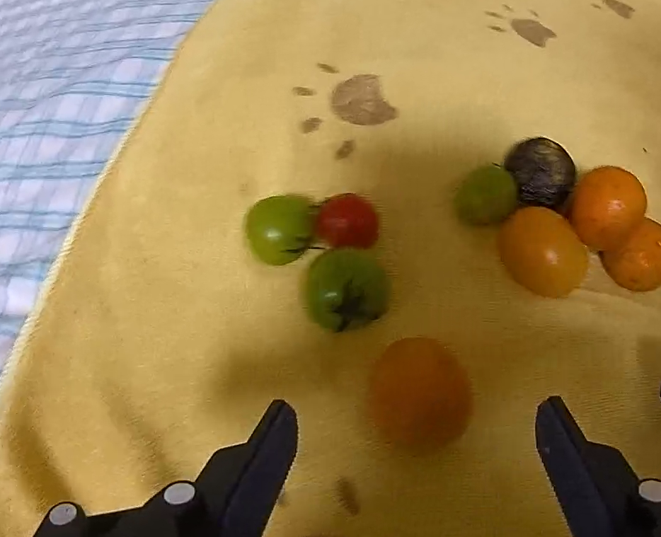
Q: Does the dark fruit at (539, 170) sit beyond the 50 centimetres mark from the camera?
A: No
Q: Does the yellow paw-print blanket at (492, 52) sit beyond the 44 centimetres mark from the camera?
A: No
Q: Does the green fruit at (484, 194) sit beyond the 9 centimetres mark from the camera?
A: Yes
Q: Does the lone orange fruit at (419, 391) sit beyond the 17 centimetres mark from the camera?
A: No
